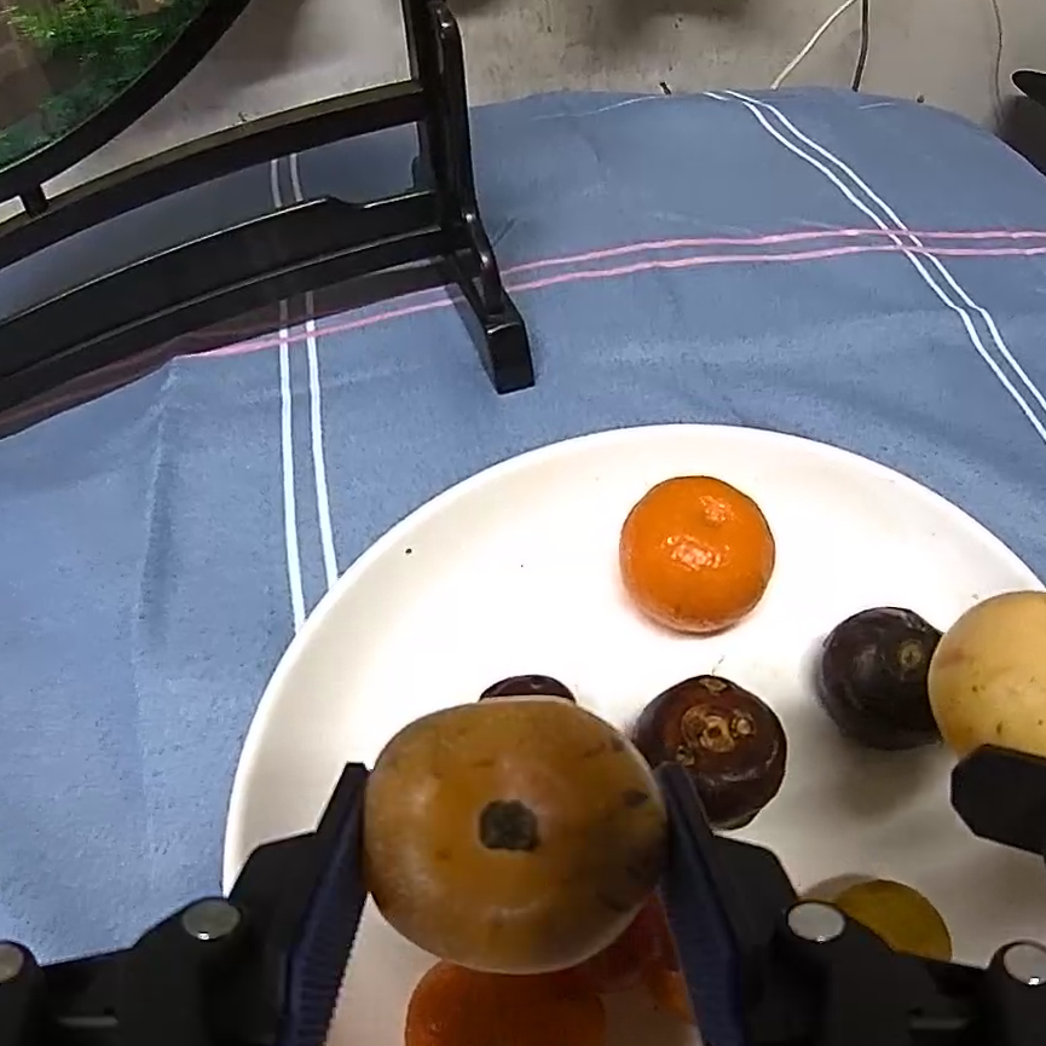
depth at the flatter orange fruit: 13.5cm
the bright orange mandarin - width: 4.5cm
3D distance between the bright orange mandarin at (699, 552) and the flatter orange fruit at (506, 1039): 13.2cm
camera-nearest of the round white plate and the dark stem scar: the dark stem scar
